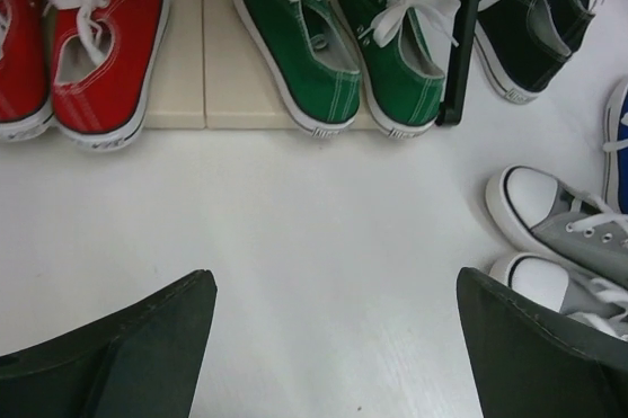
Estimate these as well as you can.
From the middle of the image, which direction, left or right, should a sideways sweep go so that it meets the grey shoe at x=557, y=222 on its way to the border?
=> Right
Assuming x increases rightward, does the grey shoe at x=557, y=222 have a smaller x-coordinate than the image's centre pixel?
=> No
